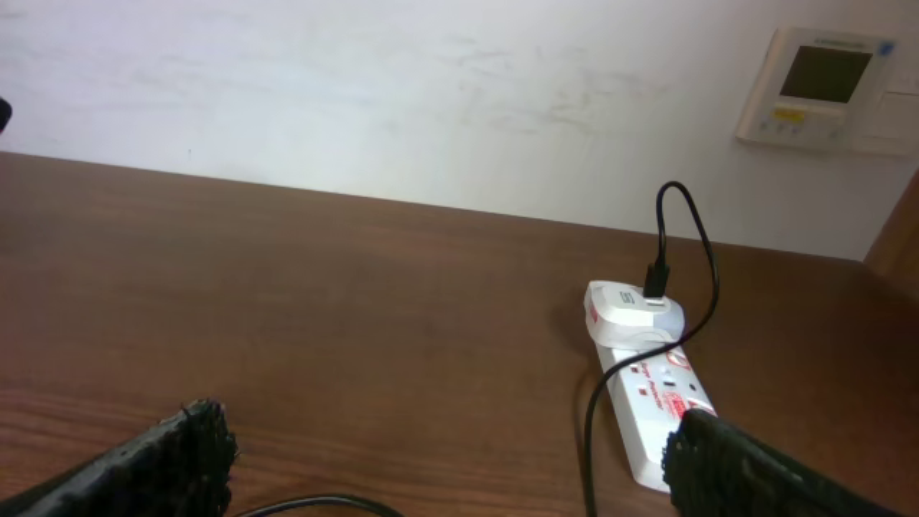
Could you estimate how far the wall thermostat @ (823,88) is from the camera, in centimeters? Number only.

52.8

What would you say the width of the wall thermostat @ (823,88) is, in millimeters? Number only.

143

